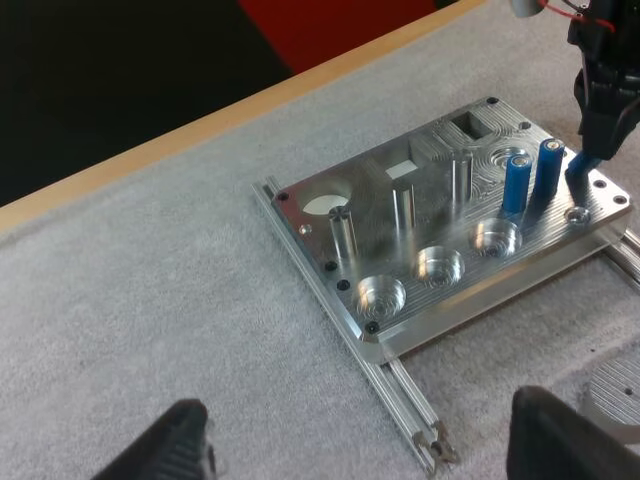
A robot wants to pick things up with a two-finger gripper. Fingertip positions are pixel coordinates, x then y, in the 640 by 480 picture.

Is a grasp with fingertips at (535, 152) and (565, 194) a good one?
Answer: Yes

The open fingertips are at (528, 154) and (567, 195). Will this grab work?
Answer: Yes

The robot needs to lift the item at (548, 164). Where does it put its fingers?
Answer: [[532, 158], [564, 190]]

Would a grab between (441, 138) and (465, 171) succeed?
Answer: No

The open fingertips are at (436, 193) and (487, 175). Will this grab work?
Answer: Yes

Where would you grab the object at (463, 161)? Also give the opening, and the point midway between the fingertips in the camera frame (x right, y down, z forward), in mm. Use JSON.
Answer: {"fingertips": [[437, 184], [484, 184]], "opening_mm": 37, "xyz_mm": [105, -55, 500]}

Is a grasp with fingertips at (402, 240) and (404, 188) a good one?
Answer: Yes

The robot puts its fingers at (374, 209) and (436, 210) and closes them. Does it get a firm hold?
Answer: Yes

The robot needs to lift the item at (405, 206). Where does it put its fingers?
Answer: [[381, 215], [428, 211]]

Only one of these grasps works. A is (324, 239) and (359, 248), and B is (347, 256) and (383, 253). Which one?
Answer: A

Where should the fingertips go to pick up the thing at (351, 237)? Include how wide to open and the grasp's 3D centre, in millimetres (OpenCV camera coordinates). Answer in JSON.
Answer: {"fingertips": [[321, 245], [368, 235]], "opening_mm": 38, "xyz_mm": [10, -9, 479]}

